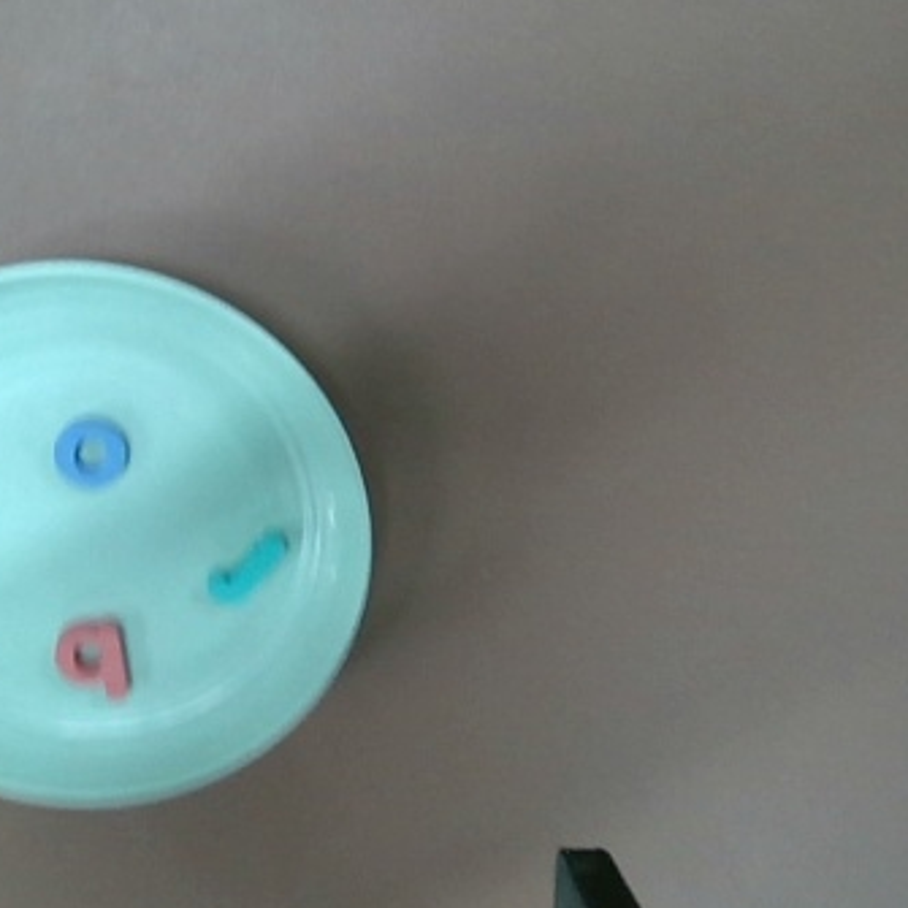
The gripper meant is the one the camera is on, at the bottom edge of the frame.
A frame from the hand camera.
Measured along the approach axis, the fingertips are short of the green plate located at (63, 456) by 21.0 centimeters.
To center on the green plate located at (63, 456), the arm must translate left.
